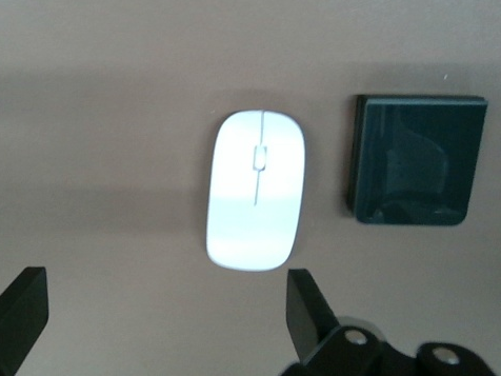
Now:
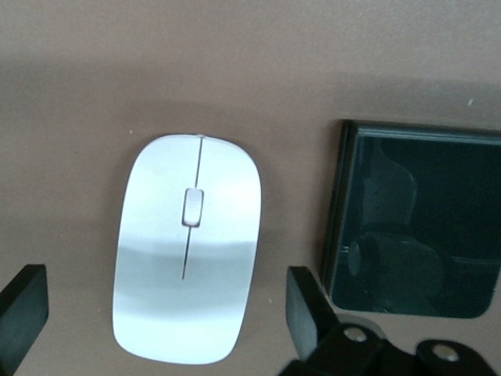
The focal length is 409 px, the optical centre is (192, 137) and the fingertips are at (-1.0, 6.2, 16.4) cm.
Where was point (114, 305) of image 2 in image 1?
[208, 233]
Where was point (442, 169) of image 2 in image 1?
[426, 123]
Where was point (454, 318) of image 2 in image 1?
[441, 226]
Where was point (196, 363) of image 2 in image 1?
[264, 269]
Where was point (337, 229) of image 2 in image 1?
[356, 170]
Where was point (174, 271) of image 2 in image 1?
[249, 202]
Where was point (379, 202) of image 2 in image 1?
[385, 150]
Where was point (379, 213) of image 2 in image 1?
[384, 157]
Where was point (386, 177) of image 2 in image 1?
[388, 132]
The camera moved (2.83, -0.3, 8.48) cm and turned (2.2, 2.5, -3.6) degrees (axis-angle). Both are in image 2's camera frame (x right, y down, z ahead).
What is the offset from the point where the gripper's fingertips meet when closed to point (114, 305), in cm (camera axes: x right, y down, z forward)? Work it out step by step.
Match in image 1: (208, 233)
Lens distortion: small
Corrected for the turn = (208, 233) rotated by (-2.2, -2.5, 3.6) degrees = (184, 250)
Disparity in x = 184 − 114 = 70 px
Pixels from centre = 184 − 192 = -8 px
Depth = (focal length × move right − pixels from centre × move ahead) ÷ disparity = (409 × 2.83 − (-8) × 8.48) ÷ 70 = (1157.47 − (-67.84)) ÷ 70 = 1225.31 ÷ 70 = 17.5 cm
Right of the camera = (x − centre x) × depth ÷ focal length = (114 − 192) × 17.5 ÷ 409 = -3.3 cm
Down from the camera = (y − centre y) × depth ÷ focal length = (305 − 137) × 17.5 ÷ 409 = 7.2 cm
Offset = (right, down, depth) − fingertips = (-3.3, 7.2, 17.5) − (-1.0, 6.2, 16.4) = (-2.3, 1.0, 1.1) cm
Between the fingers? maybe
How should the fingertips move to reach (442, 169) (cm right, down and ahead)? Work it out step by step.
Match in image 1: (426, 123)
Lens distortion: small
Corrected for the turn = (426, 123) rotated by (-2.2, -2.5, 3.6) degrees = (403, 153)
Disparity in x = 403 − 442 = -39 px
Pixels from centre = 403 − 192 = 211 px
Depth = (focal length × move right − pixels from centre × move ahead) ÷ disparity = (409 × 2.83 − 211 × 8.48) ÷ (-39) = (1157.47 − 1789.28) ÷ (-39) = -631.81 ÷ (-39) = 16.2 cm
Right of the camera = (x − centre x) × depth ÷ focal length = (442 − 192) × 16.2 ÷ 409 = 9.9 cm
Down from the camera = (y − centre y) × depth ÷ focal length = (169 − 137) × 16.2 ÷ 409 = 1.3 cm
Offset = (right, down, depth) − fingertips = (9.9, 1.3, 16.2) − (-1.0, 6.2, 16.4) = (10.9, -4.9, -0.2) cm
Between the fingers? no
